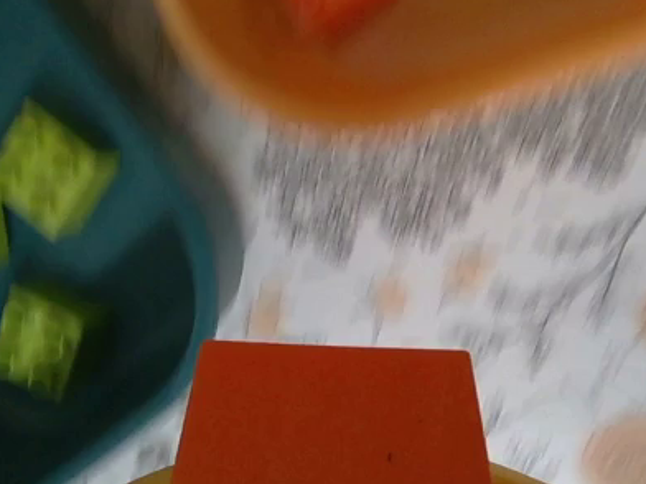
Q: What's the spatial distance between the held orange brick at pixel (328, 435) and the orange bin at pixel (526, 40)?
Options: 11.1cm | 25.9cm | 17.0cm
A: 17.0cm
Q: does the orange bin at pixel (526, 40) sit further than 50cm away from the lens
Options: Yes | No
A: No
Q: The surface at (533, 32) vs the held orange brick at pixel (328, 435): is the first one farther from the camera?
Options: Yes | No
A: Yes
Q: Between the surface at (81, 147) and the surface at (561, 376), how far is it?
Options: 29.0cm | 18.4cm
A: 18.4cm
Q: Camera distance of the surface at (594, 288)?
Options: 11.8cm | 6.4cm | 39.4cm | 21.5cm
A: 21.5cm
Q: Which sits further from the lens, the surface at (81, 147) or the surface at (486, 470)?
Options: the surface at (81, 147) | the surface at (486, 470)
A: the surface at (81, 147)
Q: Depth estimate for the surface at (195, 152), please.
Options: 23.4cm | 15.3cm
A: 23.4cm
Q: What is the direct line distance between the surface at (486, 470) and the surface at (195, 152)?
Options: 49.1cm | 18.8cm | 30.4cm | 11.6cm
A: 18.8cm
